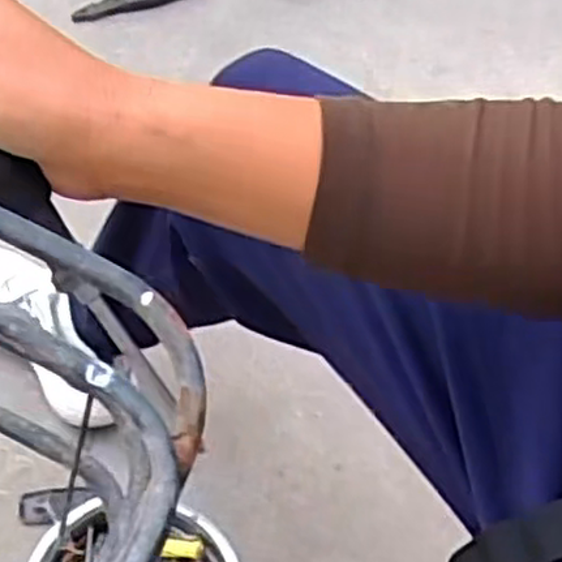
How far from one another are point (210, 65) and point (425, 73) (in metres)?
0.315

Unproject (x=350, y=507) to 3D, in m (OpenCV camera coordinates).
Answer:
(0.065, 0.221, 0.881)

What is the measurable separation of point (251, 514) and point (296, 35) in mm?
694

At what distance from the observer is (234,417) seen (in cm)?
89.9

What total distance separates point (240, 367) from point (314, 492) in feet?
0.478

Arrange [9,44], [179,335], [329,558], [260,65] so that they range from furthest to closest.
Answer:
1. [329,558]
2. [260,65]
3. [9,44]
4. [179,335]

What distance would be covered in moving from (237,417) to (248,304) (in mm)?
327

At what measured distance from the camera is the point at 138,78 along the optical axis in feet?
1.088

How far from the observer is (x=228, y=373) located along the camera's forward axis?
36.23 inches

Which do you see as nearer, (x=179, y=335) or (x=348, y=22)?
(x=179, y=335)

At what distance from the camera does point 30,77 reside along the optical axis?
309 millimetres

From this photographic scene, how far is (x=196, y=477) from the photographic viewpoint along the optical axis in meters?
0.853

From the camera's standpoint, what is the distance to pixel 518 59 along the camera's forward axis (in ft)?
4.275

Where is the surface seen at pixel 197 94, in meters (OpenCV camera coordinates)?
(-0.032, -0.071, 0.333)

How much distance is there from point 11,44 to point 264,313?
0.324m

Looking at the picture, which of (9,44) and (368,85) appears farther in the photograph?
(368,85)

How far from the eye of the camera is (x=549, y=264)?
363mm

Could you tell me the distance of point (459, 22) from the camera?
1.291m

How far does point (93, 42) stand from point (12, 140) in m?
0.908

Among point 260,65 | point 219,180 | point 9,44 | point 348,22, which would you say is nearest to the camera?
point 9,44

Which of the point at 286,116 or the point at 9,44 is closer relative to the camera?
the point at 9,44

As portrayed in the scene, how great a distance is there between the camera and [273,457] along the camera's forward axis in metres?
0.893

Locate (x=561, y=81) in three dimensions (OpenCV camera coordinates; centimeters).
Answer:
(39.9, -28.8, 131.9)
